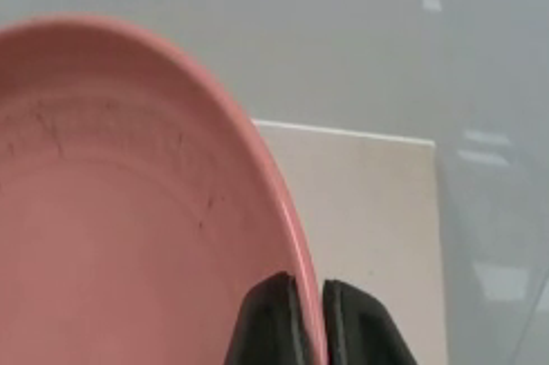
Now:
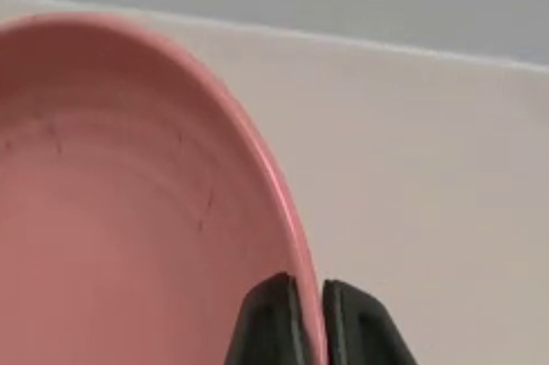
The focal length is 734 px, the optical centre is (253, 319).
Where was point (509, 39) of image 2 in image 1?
[336, 104]
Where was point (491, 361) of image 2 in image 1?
out of view
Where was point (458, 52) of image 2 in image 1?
[286, 117]
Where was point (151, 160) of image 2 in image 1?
moved
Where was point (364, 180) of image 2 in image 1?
hidden
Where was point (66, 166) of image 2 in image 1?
moved
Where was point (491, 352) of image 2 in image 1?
out of view
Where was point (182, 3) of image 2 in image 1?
out of view
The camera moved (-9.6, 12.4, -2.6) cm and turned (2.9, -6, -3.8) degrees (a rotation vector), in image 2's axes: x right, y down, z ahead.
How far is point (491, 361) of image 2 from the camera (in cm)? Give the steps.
In image 1: out of view, so can't triangulate
Depth by eye ≈ 47.9 cm
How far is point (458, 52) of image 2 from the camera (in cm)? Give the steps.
In image 1: (286, 117)
Lens distortion: small
Corrected for the turn = (286, 117) rotated by (-2.9, 6, 3.8) degrees = (375, 160)
Parallax in y = 160 - 52 = 108 px
Pixels from centre = 160 - 319 = -159 px
Depth = (focal length * move down - pixels from centre * move ahead) / parallax = (734 * 12.4 - (-159) * (-2.6)) / 108 = (9101.6 - 413.4) / 108 = 8688.2 / 108 = 80.4 cm
